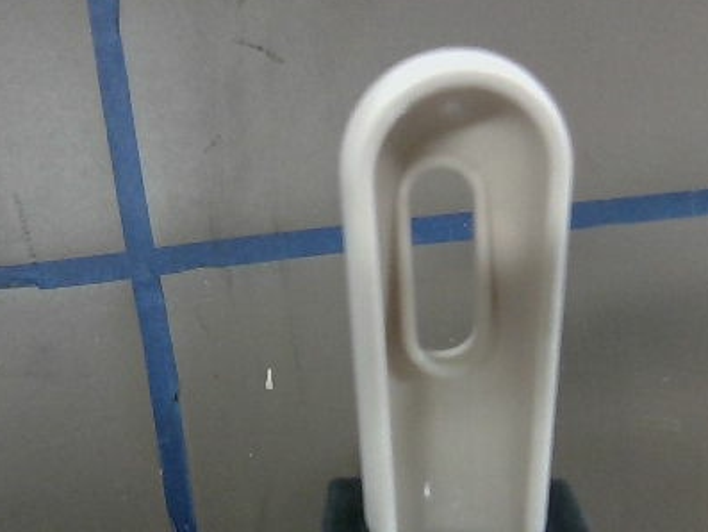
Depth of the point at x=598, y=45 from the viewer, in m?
0.300 m.
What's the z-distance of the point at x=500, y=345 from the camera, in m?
0.134 m.
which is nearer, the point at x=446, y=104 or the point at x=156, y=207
The point at x=446, y=104.
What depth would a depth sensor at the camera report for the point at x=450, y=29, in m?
0.299 m.
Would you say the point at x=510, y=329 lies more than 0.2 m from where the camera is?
No.
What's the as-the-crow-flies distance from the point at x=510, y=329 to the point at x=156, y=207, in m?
0.196 m.
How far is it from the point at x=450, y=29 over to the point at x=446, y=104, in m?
0.195 m.
